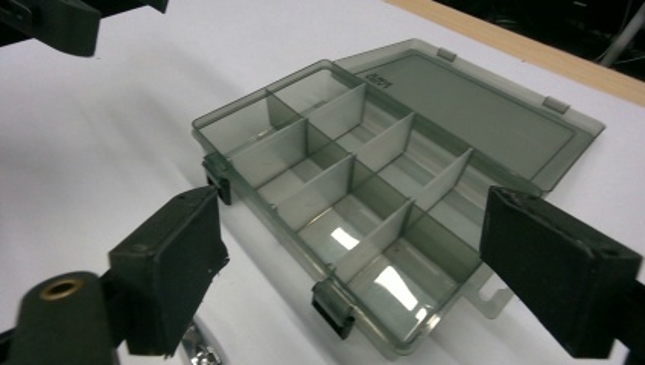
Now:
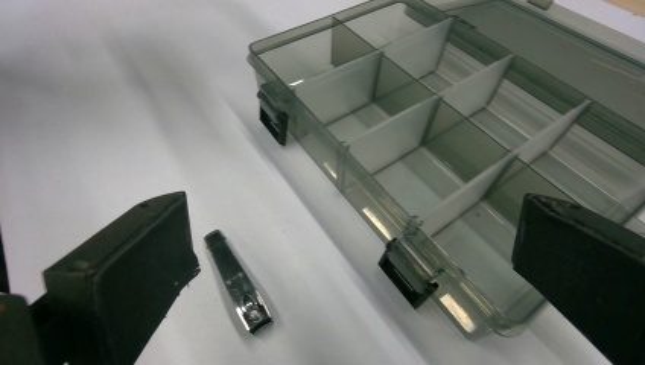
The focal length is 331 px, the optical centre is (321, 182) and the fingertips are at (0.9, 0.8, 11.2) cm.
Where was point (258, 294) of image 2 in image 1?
[208, 344]
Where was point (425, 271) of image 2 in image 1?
[341, 309]
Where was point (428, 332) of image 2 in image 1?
[355, 358]
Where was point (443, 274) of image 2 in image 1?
[354, 310]
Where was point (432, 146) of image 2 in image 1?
[357, 193]
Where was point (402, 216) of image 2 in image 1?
[321, 265]
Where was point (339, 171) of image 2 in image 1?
[275, 226]
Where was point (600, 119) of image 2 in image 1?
[482, 162]
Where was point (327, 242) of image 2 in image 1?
[270, 289]
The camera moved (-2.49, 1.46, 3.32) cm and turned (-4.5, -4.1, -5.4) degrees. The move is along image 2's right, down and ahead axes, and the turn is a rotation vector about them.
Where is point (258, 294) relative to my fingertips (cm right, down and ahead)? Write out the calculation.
In image 1: (208, 344)
Lens distortion: small
Without the rotation = (208, 344) rotated by (4.5, 4.1, 5.4) degrees = (224, 300)
Disparity in x = 224 - 258 = -34 px
Pixels from centre = 224 - 321 = -97 px
Depth = (focal length * move right - pixels from centre * move ahead) / disparity = (331 * (-2.49) - (-97) * 3.32) / (-34) = (-824.19 - (-322.04)) / (-34) = -502.15 / (-34) = 14.8 cm
Right of the camera = (x - centre x) * depth / focal length = (258 - 321) * 14.8 / 331 = -2.8 cm
Down from the camera = (y - centre y) * depth / focal length = (294 - 182) * 14.8 / 331 = 5.0 cm
From the fingertips = (right, down, depth) - fingertips = (-2.8, 5.0, 14.8) - (0.9, 0.8, 11.2) = (-3.7, 4.2, 3.6) cm
Would the fingertips close on that exact spot? no
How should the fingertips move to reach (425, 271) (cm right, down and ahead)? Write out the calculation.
In image 1: (341, 309)
Lens distortion: small
Without the rotation = (341, 309) rotated by (4.5, 4.1, 5.4) degrees = (353, 283)
Disparity in x = 353 - 425 = -72 px
Pixels from centre = 353 - 321 = 32 px
Depth = (focal length * move right - pixels from centre * move ahead) / disparity = (331 * (-2.49) - 32 * 3.32) / (-72) = (-824.19 - 106.24) / (-72) = -930.43 / (-72) = 12.9 cm
Right of the camera = (x - centre x) * depth / focal length = (425 - 321) * 12.9 / 331 = 4.1 cm
Down from the camera = (y - centre y) * depth / focal length = (271 - 182) * 12.9 / 331 = 3.5 cm
From the fingertips = (right, down, depth) - fingertips = (4.1, 3.5, 12.9) - (0.9, 0.8, 11.2) = (3.2, 2.7, 1.7) cm
Would the fingertips close on that exact spot? no
